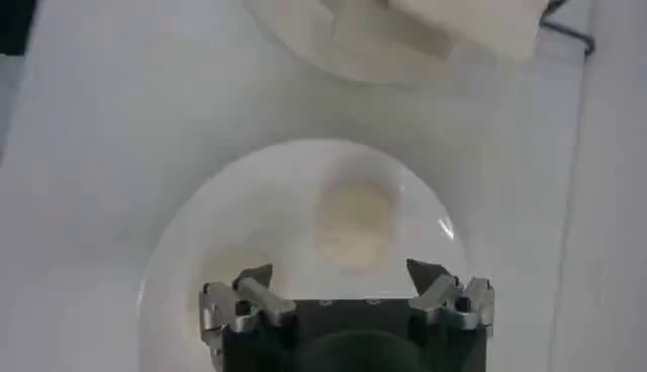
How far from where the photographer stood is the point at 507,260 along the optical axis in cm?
39.9

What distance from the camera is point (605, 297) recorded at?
37.6 cm

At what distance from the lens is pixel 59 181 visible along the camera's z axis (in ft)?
0.825

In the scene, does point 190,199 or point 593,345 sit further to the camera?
point 593,345

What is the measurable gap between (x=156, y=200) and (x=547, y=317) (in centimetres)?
46.9

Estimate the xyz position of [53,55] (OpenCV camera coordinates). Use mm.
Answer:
(-208, -104, 251)

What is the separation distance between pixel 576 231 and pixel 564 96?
6.87 inches

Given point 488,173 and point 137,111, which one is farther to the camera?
point 488,173

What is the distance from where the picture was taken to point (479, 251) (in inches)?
15.14

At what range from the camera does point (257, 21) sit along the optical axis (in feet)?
0.995

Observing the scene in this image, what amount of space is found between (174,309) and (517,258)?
0.379 meters

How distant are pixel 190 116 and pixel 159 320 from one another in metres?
0.171

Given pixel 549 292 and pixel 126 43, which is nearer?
pixel 126 43

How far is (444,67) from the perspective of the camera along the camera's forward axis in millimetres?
371

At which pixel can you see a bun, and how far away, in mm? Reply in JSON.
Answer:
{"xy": [354, 221], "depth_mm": 327}

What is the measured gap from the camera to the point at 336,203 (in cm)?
32.1

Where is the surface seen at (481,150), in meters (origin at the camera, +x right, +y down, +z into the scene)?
(0.178, -0.049, 0.386)

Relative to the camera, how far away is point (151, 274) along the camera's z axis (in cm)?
26.8
